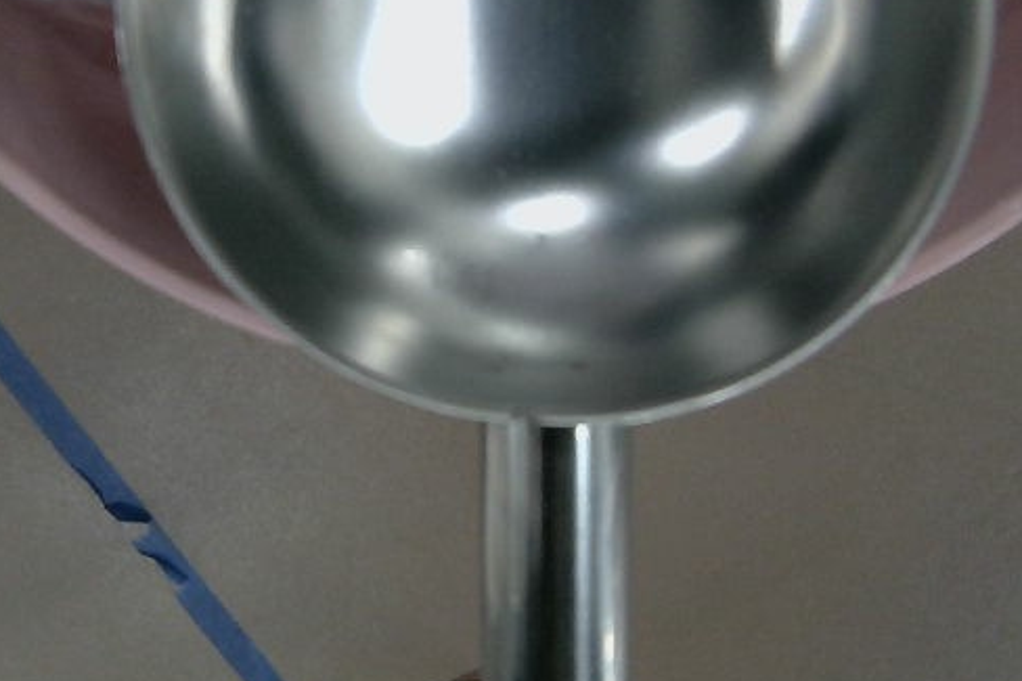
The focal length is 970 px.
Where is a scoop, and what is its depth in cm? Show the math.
Position in the image: (556, 61)
Edges: (191, 237), (918, 237)
Apparent size = 918 - 191 = 727 px
Actual size ~ 8.9 cm
Distance = focal length * actual size / apparent size = 970 * 8.9 / 727 = 11.9 cm
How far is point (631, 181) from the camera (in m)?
0.121
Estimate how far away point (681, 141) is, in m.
0.121
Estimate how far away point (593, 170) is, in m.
0.121
